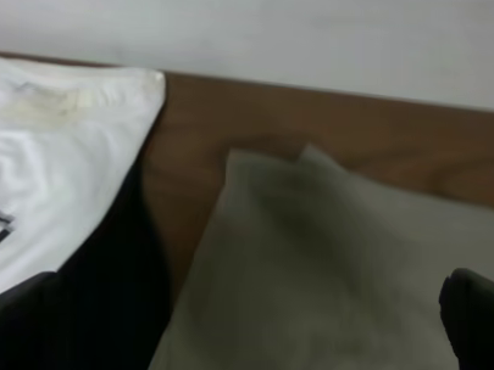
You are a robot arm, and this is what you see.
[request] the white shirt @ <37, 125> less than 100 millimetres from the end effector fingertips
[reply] no
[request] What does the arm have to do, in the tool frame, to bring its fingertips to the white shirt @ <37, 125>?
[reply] left: 187 millimetres, down: 57 millimetres and forward: 241 millimetres
